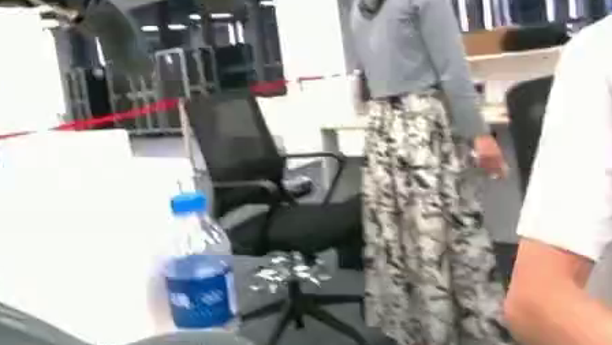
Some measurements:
Checking: how far is the surface at (141, 303) from my camera right now? Round it. Don't use digits.
=> fifty-six centimetres
The surface at (74, 300) from the surface at (141, 303), distance? Round it. Don't use digits.
=> six centimetres
Could you estimate how far the surface at (209, 239) is from the camera? Round it. Don't use digits.
=> fifty-five centimetres
I'd like the distance from the camera to the surface at (82, 273). Round it. Don't use digits.
=> fifty-two centimetres
What distance separates the surface at (74, 300) from the camera? Round it. Don't use digits.
=> fifty-two centimetres
distance from camera to the surface at (67, 292)? Round it. Don't use digits.
=> fifty-two centimetres
Give me the range from the camera to the surface at (78, 212). Round it. Don't use digits.
=> fifty-three centimetres
So how far away from us is the surface at (131, 312) in this picture? Round it. Don't use digits.
=> fifty-five centimetres
